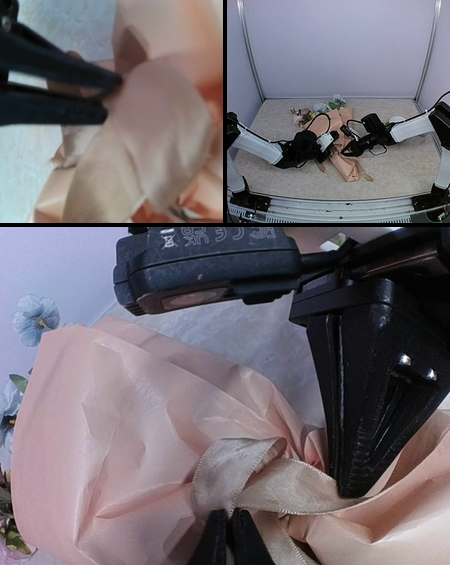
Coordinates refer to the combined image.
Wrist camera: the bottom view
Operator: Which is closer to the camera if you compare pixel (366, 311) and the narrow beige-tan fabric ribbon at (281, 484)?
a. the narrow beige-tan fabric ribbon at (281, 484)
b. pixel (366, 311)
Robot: b
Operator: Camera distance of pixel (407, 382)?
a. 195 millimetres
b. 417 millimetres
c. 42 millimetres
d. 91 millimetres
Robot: d
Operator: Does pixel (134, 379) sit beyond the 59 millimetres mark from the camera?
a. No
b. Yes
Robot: b
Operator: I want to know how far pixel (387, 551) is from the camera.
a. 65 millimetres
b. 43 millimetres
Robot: a
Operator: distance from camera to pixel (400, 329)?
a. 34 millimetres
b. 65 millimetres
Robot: b
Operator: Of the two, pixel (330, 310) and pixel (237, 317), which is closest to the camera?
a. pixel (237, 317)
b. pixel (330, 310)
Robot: b
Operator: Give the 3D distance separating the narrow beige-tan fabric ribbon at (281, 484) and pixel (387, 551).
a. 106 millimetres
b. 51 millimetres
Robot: b
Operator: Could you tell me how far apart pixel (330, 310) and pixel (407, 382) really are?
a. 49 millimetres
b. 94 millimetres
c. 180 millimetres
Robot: a
